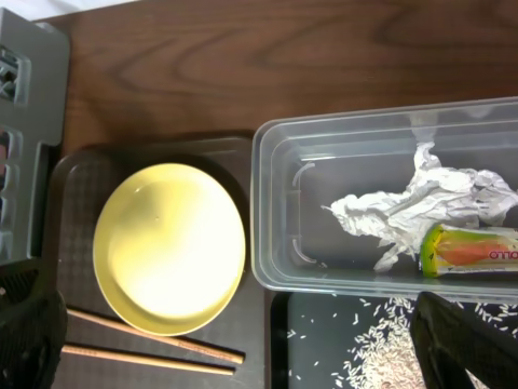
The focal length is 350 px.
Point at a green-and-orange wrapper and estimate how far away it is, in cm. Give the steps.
Location: (502, 249)
Opposite edges: (501, 228), (501, 270)
Apparent size = 270 - 228 = 42 px
Actual size ≈ 3.4 cm
Depth = focal length * actual size / apparent size = 350 * 3.4 / 42 = 28.3 cm
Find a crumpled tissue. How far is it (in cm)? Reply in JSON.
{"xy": [409, 200], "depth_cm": 31.1}
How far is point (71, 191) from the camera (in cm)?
45.7
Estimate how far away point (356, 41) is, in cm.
37.3
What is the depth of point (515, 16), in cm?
33.0
